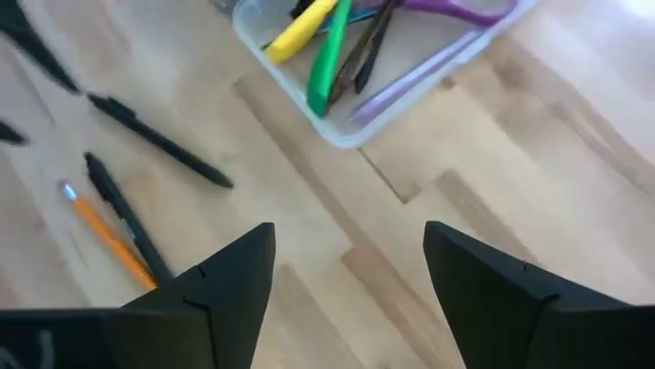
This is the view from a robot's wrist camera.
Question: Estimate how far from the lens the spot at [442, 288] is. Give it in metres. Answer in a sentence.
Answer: The spot at [442, 288] lies at roughly 0.094 m from the camera.

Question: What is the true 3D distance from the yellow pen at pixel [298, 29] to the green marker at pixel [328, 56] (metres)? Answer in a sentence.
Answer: As the crow flies, the yellow pen at pixel [298, 29] to the green marker at pixel [328, 56] is 0.037 m.

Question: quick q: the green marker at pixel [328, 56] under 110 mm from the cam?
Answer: no

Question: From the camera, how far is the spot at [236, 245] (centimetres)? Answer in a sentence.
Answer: The spot at [236, 245] lies at roughly 8.5 cm from the camera.

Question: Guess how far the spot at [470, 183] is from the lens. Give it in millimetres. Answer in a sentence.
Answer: The spot at [470, 183] sits 227 mm from the camera.

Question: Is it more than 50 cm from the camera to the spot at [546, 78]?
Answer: no

